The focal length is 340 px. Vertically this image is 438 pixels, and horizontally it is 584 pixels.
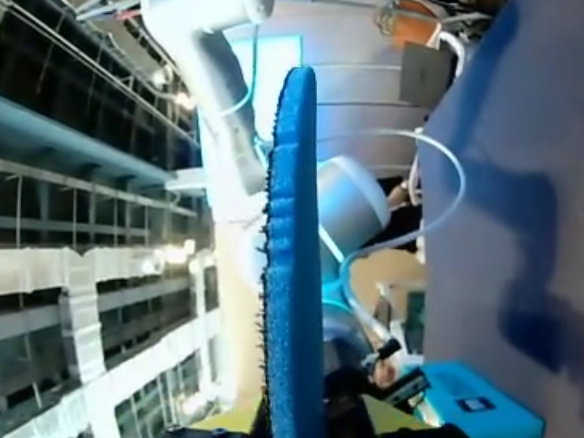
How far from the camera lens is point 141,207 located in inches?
256.45

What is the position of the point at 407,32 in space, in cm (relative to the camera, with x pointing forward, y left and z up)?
(157.8, -59.8, 104.4)

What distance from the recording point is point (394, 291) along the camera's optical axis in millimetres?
2212

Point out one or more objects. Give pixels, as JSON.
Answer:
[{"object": "insole", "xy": [292, 323]}]

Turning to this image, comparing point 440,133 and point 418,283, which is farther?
point 418,283

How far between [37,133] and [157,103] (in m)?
3.41

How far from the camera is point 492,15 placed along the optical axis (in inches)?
39.86

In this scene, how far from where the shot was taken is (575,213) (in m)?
0.30

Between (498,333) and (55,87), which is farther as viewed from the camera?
(55,87)

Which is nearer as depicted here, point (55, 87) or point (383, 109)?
point (383, 109)

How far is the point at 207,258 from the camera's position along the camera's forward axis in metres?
7.47

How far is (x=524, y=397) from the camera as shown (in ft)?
1.20

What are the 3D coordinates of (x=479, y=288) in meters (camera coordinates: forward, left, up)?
(0.586, -0.370, -0.128)

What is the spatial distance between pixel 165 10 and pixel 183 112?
25.568ft

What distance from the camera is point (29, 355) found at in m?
3.35

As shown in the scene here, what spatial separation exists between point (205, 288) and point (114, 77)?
4.93m

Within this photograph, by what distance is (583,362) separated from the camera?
0.25 metres

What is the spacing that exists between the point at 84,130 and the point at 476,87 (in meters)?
5.99
